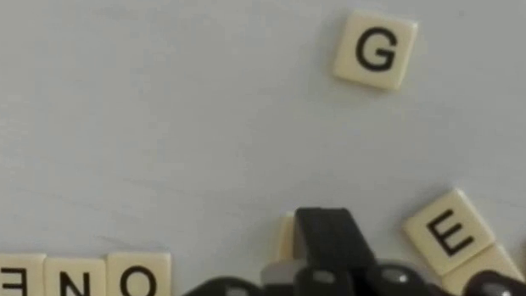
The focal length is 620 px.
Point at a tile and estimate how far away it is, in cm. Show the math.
Location: (446, 230)
Endpoints: (419, 251), (478, 212)
Size in pixels = √((478 - 419)² + (251 - 212)²) = 71 px
True size ≈ 1.9 cm
Distance = focal length · true size / size in pixels = 620 · 1.9 / 71 = 16.6 cm
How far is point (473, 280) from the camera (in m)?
0.12
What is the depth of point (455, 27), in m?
0.17
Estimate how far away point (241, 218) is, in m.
0.18
